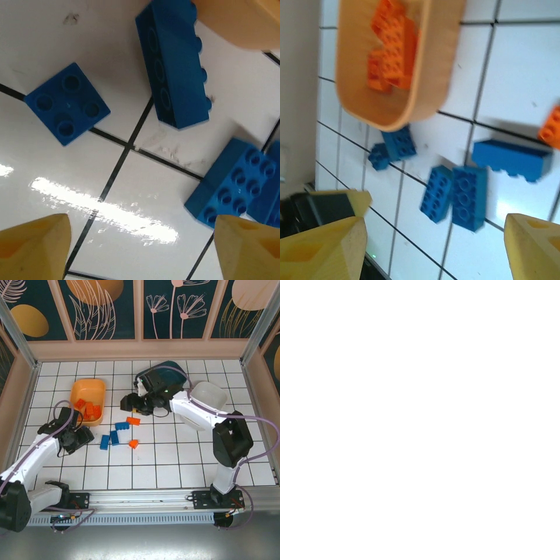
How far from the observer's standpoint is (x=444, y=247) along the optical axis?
0.30m

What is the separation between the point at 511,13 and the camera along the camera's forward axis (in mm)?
209

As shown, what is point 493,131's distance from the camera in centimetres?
23.3

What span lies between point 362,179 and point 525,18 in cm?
35.3

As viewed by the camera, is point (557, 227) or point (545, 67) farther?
point (545, 67)

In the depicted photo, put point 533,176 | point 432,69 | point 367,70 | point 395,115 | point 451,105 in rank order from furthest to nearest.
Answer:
point 367,70, point 395,115, point 451,105, point 432,69, point 533,176

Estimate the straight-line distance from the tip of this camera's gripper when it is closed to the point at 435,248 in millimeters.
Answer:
245

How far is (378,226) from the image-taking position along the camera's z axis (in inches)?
15.89

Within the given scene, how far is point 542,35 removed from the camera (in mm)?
193

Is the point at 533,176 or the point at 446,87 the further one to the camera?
the point at 446,87

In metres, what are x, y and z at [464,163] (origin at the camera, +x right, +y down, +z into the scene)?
(0.051, 0.027, 0.263)

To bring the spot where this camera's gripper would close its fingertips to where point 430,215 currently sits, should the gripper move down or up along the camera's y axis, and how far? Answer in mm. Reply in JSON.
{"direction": "down", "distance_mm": 57}

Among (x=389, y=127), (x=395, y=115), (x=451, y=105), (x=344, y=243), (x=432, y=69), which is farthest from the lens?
(x=395, y=115)

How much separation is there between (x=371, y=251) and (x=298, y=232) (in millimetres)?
246

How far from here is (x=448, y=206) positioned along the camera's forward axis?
10.94 inches

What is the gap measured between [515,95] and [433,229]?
201 mm

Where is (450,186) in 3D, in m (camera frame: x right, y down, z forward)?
(0.034, 0.053, 0.258)

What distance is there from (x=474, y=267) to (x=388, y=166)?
0.19 m

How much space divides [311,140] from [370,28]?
377mm

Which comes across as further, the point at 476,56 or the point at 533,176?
the point at 476,56

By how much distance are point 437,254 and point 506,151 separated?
0.626ft

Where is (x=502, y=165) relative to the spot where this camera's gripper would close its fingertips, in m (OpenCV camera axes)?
(0.066, -0.013, 0.105)

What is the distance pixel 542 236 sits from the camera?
0.07m

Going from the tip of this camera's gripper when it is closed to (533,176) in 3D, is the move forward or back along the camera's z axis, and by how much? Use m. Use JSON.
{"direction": "forward", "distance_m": 0.087}

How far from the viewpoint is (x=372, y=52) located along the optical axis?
331mm

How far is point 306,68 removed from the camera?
0.54 m

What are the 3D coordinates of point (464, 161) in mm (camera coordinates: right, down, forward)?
(51, 25, 263)
